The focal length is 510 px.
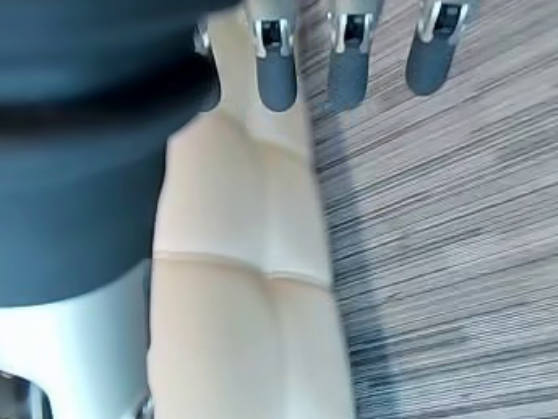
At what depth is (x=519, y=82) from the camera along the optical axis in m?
0.709

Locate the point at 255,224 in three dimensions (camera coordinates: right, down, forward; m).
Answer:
(-0.027, 0.018, 0.596)

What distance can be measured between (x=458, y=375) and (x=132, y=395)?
0.663m

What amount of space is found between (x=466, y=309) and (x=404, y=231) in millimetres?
135

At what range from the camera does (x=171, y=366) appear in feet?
1.481

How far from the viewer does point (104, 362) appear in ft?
0.262

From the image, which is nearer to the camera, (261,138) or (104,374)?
(104,374)

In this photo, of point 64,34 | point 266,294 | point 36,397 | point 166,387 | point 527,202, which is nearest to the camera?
point 64,34

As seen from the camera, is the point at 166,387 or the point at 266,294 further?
the point at 266,294

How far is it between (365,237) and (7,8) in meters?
0.763

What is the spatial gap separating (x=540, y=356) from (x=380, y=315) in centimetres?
20.3

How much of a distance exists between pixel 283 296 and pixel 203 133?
8.19 inches

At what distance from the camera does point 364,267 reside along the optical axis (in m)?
0.777

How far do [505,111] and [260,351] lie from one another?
46.8 centimetres

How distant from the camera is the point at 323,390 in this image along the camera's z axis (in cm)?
59.9

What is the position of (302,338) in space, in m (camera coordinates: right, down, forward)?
(0.028, 0.151, 0.601)

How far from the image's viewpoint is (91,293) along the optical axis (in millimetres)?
67

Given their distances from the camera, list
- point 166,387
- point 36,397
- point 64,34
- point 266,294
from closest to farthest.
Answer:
point 64,34
point 36,397
point 166,387
point 266,294

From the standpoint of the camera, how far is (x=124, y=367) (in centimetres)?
8.5

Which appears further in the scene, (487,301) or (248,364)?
(487,301)

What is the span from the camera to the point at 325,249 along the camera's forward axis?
29.09 inches

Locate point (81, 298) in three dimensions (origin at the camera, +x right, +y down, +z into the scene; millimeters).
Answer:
(-26, 12, 67)

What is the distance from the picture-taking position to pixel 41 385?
0.077 meters
